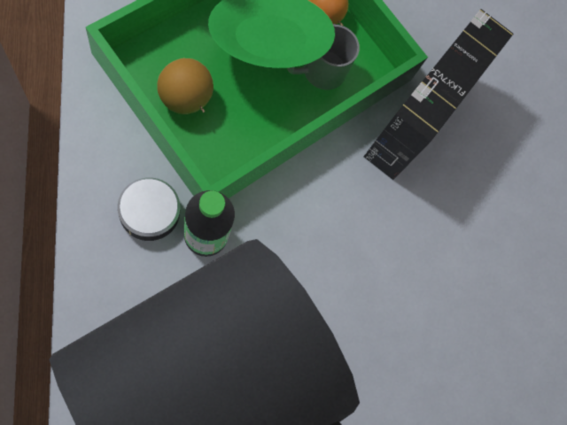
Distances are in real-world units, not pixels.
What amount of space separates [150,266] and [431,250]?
16.27 inches

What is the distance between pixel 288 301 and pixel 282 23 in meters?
0.757

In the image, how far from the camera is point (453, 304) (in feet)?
3.231

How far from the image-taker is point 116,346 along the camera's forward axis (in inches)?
12.09

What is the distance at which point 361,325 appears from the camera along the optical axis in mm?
955

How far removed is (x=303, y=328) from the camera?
1.015 feet

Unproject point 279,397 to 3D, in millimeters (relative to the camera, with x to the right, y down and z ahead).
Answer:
(-2, 84, 305)

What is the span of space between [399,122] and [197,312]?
628 millimetres

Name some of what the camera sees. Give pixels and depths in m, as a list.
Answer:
- can [149,209]: 0.917 m
- box [438,95]: 0.894 m
- plate [272,31]: 0.982 m
- mug [337,55]: 1.061 m

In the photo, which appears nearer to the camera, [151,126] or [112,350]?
[112,350]

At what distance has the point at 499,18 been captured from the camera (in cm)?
113.8

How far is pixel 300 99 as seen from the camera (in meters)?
1.034

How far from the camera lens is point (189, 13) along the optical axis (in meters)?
1.044

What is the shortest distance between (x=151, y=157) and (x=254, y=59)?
0.207 meters

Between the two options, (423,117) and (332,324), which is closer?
(423,117)

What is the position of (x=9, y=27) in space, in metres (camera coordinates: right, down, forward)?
(-0.776, -0.525, 1.894)

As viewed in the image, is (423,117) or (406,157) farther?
(406,157)

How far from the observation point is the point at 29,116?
1.832 m
